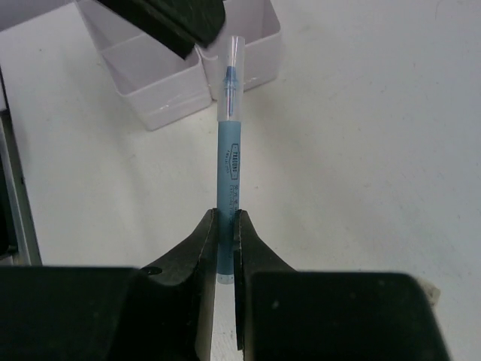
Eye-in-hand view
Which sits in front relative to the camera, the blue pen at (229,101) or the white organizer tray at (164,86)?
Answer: The blue pen
